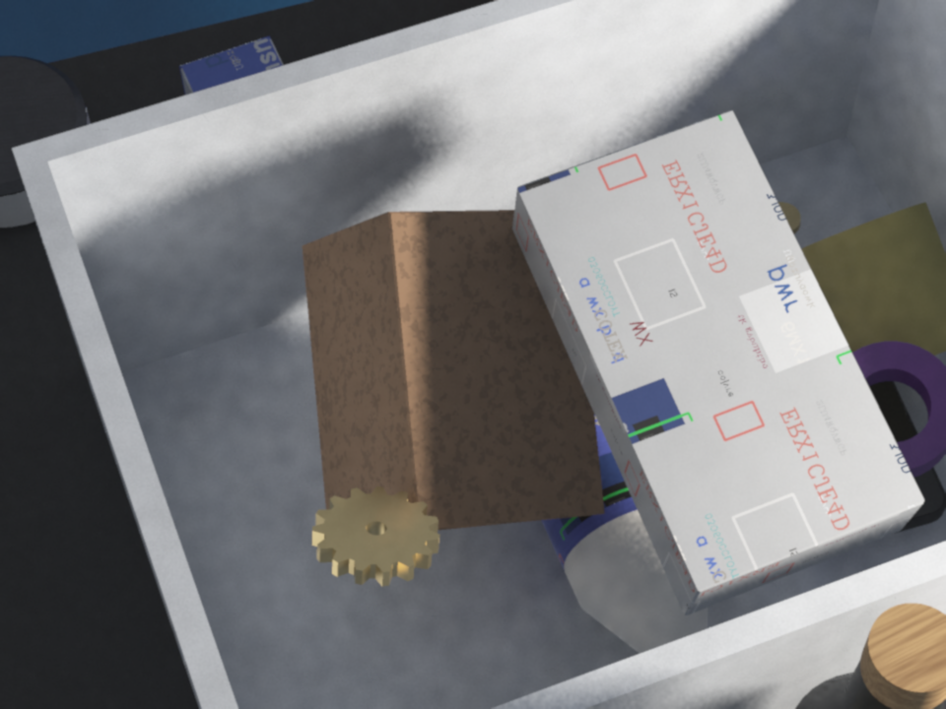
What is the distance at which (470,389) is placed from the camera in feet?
2.69

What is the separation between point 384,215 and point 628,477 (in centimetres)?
13.9

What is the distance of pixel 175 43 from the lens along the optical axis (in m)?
1.08

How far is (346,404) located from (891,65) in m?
0.31

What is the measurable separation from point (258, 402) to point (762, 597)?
0.24 meters

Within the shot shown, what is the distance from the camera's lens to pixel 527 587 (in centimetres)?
91.5

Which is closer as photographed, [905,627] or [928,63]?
[905,627]

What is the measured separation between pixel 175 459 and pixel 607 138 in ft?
0.80

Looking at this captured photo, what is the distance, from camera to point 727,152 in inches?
31.89

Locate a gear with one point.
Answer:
(375,536)

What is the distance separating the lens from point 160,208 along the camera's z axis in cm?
88.1

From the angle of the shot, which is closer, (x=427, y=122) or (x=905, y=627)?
(x=905, y=627)

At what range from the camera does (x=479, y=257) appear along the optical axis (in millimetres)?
830

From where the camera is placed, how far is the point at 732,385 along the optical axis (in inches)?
30.61

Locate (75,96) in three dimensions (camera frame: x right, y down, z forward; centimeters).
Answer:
(-19.3, -12.5, 101.7)

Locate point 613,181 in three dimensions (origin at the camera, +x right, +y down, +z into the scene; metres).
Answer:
(0.054, -0.066, 0.804)

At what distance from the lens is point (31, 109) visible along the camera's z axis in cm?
101.2
